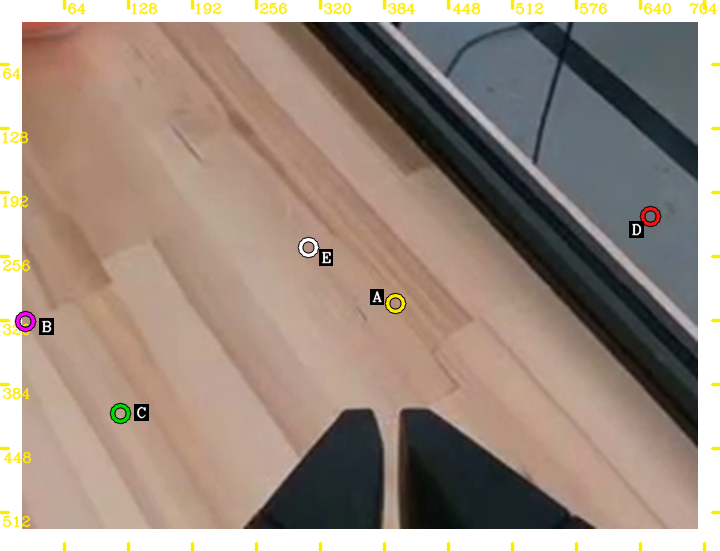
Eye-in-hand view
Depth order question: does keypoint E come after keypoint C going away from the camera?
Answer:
Yes
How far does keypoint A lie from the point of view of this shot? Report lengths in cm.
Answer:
Close to 34.2 cm.
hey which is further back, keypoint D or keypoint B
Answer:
It would be keypoint D.
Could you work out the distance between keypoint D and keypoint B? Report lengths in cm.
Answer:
About 136.2 cm apart.
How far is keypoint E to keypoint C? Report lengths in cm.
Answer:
It comes to 10.6 cm.
